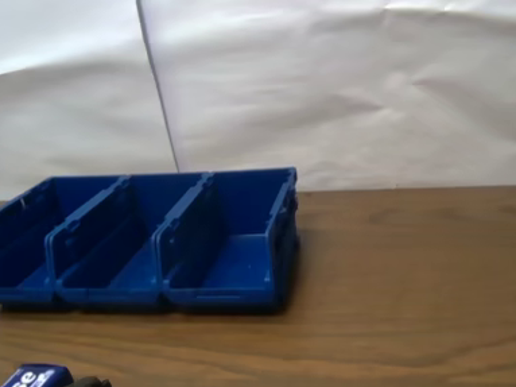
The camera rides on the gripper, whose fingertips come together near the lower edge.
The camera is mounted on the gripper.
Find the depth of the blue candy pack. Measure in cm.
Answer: 31.0 cm
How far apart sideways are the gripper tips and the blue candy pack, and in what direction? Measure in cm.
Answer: 20.6 cm to the left
